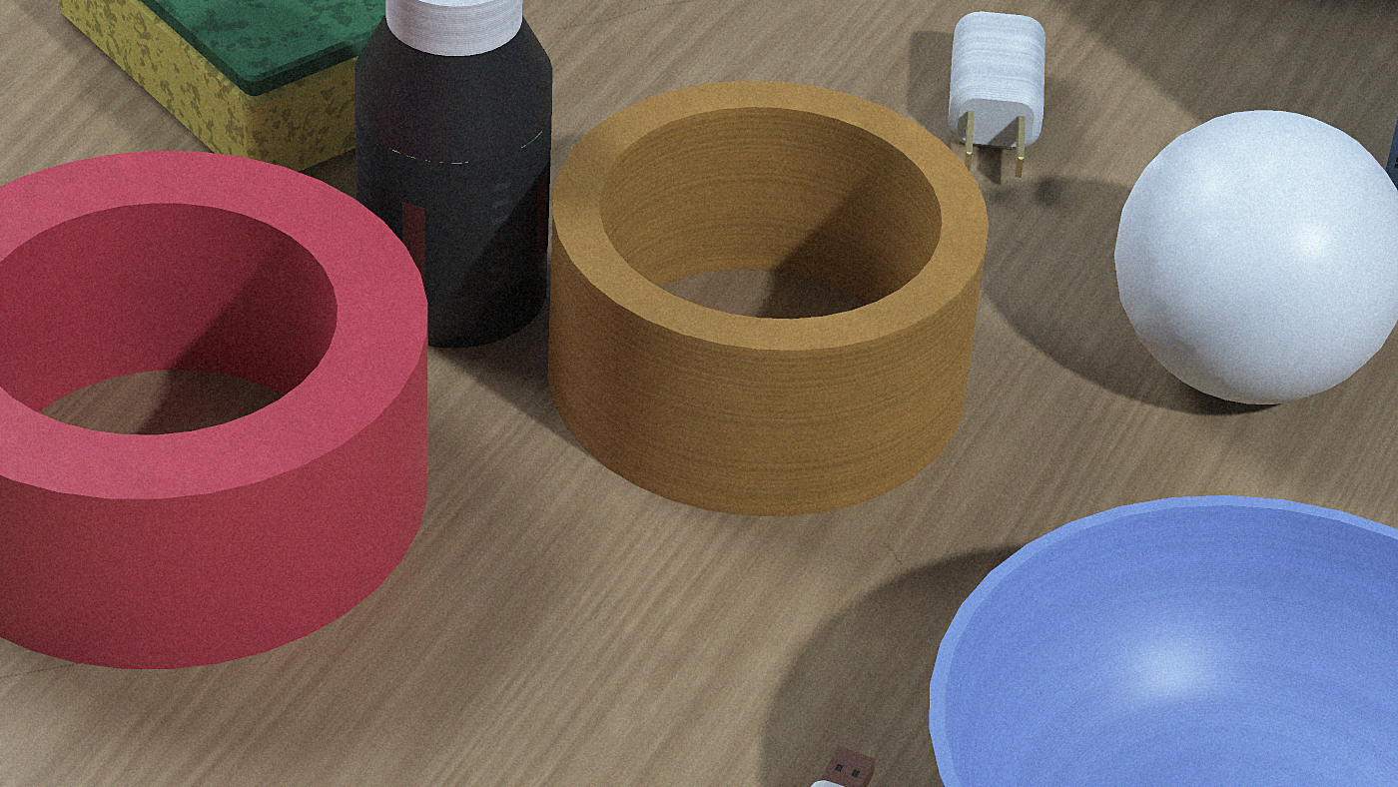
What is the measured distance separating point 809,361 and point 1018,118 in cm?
15.1

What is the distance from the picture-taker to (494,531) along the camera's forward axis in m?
0.73

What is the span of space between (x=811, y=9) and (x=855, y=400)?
19.5 cm

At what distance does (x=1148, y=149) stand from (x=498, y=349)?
183 millimetres

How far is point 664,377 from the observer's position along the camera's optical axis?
716 millimetres

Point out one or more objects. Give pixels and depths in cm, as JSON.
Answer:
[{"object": "ball", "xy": [1261, 257], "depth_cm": 72.7}, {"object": "charger", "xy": [997, 83], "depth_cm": 83.1}]

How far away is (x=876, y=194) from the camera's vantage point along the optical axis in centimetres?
77.2

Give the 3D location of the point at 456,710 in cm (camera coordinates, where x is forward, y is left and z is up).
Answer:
(68.6, 5.0, -6.5)

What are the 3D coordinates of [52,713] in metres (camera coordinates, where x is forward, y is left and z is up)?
(0.679, 0.131, -0.065)

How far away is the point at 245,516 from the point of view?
0.67 meters

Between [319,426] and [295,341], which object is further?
[295,341]

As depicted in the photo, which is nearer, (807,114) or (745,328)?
(745,328)

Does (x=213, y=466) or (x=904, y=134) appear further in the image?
(x=904, y=134)

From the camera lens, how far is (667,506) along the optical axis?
28.95 inches

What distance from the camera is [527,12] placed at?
876 mm

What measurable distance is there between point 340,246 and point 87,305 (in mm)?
62

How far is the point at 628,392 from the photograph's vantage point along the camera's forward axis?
0.72 m

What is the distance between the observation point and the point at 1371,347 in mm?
745
